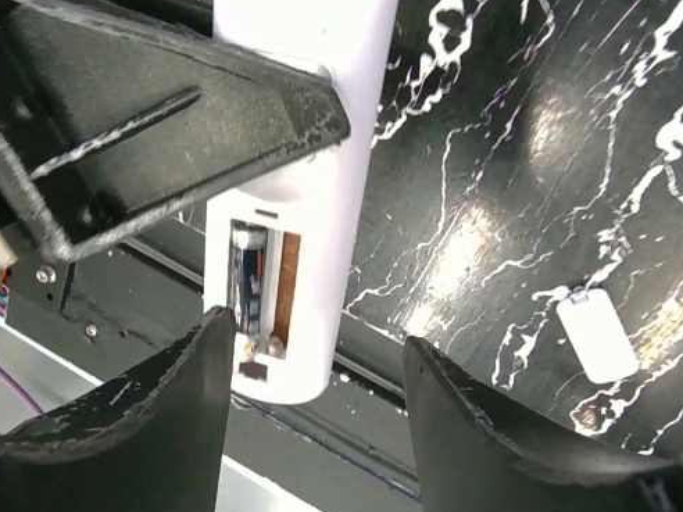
[INFO] width of the small battery in scene: 1.0 centimeters.
